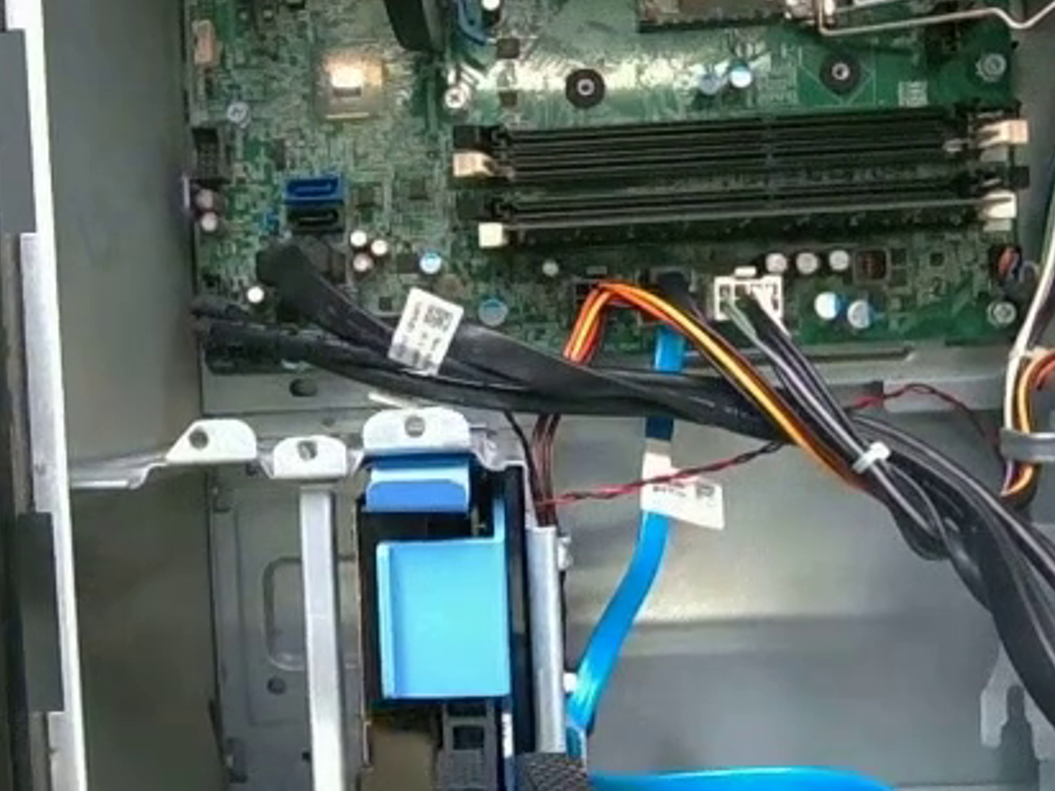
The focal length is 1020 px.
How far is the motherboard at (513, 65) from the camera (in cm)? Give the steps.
Real size ≈ 24.2 cm
Opposite edges: (193, 65), (1015, 65)
Size in the image = 1015 − 193 = 822 px
Distance = focal length × real size ÷ size in the image = 1020 × 24.2 ÷ 822 = 30.0 cm
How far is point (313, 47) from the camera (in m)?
0.306
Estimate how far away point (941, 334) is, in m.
0.298
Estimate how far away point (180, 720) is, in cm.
28.0
